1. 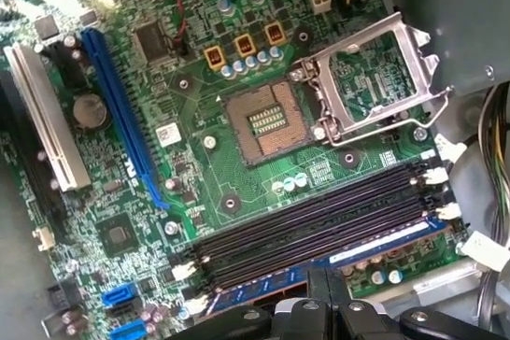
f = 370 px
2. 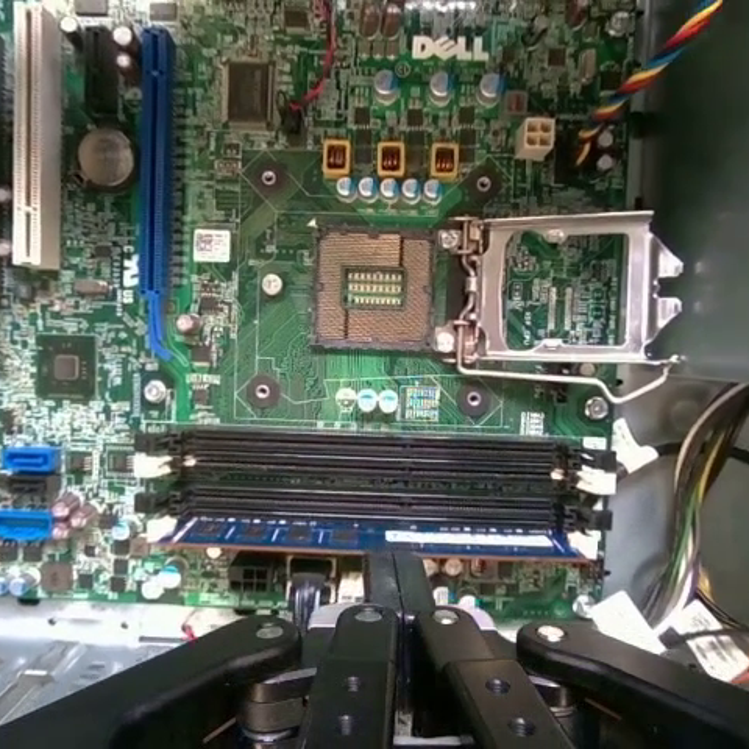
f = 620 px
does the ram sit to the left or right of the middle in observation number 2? Left
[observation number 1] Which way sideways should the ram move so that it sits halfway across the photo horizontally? Left
